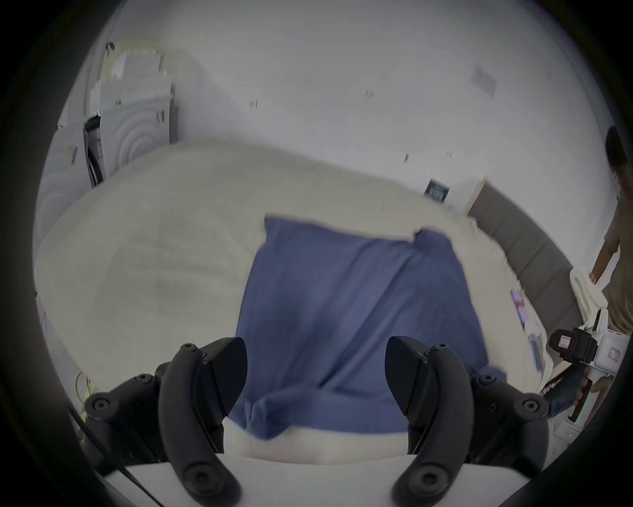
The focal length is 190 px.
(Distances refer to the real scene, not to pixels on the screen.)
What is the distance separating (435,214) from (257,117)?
114.4 centimetres

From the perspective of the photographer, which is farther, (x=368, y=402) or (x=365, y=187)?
(x=365, y=187)

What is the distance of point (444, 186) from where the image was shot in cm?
104.2

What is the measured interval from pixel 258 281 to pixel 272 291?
1.23 inches

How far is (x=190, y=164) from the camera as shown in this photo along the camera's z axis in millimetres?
579

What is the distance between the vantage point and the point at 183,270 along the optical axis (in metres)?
0.27

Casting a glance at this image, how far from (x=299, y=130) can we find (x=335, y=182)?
1.670 ft

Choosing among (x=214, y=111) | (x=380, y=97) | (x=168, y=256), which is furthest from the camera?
(x=214, y=111)

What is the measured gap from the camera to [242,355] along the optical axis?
3.93 inches

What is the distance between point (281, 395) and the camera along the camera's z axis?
188 mm

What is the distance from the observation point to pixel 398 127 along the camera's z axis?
862 mm

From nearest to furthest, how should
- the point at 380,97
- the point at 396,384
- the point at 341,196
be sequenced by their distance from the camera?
1. the point at 396,384
2. the point at 341,196
3. the point at 380,97

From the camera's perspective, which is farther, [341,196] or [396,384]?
[341,196]

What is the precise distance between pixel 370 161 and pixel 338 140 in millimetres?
235

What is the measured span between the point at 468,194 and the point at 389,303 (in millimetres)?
1322

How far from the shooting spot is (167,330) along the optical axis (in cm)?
19.9

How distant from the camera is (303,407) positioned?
0.605 feet

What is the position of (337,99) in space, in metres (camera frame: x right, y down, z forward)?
(0.112, -0.863, 0.803)

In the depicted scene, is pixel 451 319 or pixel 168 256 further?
pixel 451 319

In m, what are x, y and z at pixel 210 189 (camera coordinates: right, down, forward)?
(-0.311, -0.188, 0.470)

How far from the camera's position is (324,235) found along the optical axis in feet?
1.39

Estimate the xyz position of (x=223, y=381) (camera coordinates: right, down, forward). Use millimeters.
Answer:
(-45, 61, 69)

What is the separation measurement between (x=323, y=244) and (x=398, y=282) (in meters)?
0.18
